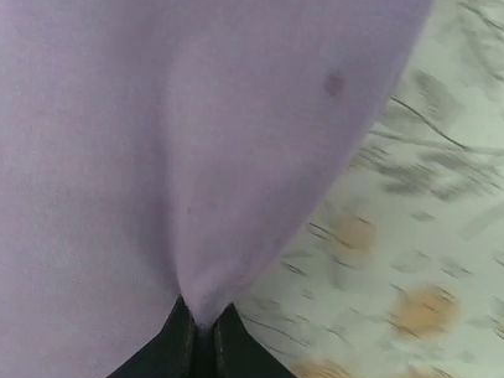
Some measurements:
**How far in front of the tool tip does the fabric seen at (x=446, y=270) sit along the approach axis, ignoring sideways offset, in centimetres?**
1.2 centimeters

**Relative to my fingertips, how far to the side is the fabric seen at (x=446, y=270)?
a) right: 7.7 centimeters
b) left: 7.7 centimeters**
a) right: 7.7 centimeters

